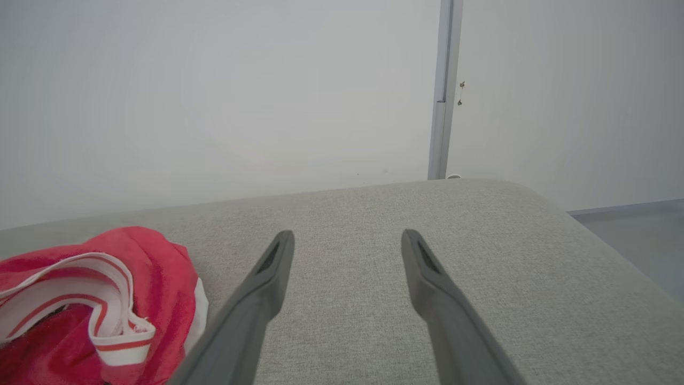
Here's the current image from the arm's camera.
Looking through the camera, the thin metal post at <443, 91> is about 596 mm away.
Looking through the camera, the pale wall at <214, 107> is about 524 mm away.
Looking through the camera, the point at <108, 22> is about 445 mm away.
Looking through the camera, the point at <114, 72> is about 480 mm away.
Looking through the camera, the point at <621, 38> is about 570 mm away.
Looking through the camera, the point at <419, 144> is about 603 mm away.
